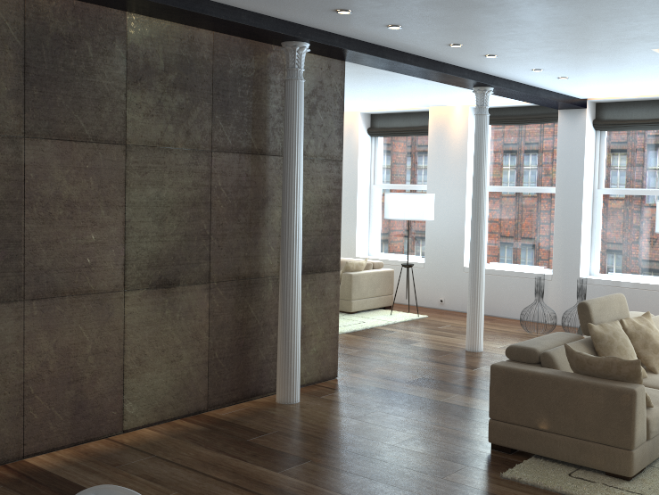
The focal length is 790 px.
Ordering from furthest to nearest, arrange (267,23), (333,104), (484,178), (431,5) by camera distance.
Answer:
(484,178) > (333,104) > (267,23) > (431,5)

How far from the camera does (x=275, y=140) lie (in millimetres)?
6543

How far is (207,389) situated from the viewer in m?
6.17

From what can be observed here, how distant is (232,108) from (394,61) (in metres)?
1.68

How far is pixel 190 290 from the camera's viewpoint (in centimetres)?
598

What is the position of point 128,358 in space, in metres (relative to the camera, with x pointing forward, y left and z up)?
(5.61, 1.39, -0.78)

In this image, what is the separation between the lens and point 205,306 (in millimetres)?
6100

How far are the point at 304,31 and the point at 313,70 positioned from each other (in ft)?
2.43

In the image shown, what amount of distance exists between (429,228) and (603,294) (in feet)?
9.31

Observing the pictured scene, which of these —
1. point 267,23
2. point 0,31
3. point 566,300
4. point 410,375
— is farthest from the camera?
point 566,300

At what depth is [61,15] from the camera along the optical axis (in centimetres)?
507

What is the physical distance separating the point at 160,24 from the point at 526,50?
3.14m

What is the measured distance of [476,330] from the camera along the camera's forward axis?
8.64 meters

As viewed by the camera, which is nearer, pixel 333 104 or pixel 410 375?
pixel 333 104

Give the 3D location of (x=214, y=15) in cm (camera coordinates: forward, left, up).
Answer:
(543, 78, 158)

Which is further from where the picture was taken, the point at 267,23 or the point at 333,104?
the point at 333,104

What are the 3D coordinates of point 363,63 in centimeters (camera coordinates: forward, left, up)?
(718, -31, 168)

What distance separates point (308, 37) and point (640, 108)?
18.5ft

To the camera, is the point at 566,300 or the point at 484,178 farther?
the point at 566,300

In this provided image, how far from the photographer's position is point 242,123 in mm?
6254

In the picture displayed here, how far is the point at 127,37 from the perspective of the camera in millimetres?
5427

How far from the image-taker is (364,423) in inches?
234

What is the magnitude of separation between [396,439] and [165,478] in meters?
1.64
